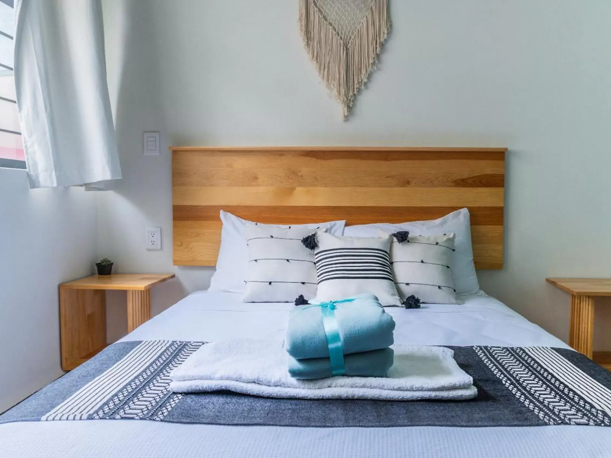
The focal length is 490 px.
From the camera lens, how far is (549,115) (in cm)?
241

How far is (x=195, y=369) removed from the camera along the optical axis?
1.10m

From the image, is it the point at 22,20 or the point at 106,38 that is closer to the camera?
the point at 22,20

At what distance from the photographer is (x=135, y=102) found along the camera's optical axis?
2596 millimetres

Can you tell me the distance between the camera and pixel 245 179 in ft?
8.21

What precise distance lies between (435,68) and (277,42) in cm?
81

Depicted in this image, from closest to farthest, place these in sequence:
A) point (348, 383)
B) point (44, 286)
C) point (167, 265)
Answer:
point (348, 383) < point (44, 286) < point (167, 265)

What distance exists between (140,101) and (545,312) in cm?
237

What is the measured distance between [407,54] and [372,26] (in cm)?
22

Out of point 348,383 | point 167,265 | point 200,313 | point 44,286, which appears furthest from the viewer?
point 167,265

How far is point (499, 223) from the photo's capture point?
2.42 meters

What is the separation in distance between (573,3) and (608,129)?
2.14 feet

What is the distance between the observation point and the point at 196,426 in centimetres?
91

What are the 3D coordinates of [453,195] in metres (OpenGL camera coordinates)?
(0.75, 0.17, -2.42)

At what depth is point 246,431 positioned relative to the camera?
0.88m

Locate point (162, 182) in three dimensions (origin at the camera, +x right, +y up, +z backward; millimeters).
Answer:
(-743, 242, -2599)

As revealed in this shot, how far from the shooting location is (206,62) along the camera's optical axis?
254cm

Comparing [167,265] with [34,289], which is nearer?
[34,289]

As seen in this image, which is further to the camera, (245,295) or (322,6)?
(322,6)

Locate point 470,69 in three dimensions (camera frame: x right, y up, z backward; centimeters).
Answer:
(84, 81, -244)

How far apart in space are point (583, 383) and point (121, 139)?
2356mm

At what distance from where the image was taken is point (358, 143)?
2.50 metres

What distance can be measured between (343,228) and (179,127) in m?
1.00
